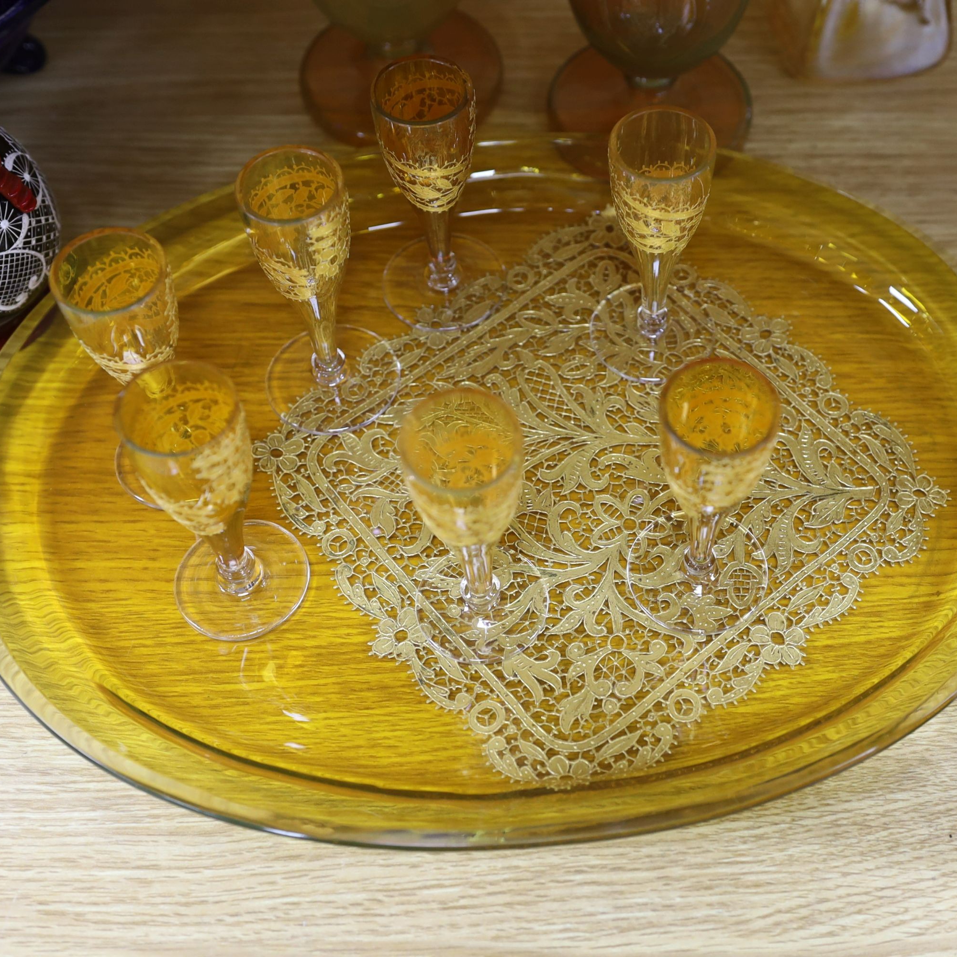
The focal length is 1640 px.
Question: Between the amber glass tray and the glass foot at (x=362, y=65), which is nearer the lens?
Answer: The amber glass tray

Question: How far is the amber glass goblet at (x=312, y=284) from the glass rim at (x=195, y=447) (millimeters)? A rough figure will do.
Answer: About 76 mm

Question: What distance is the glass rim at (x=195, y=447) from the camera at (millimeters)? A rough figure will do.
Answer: About 497 mm

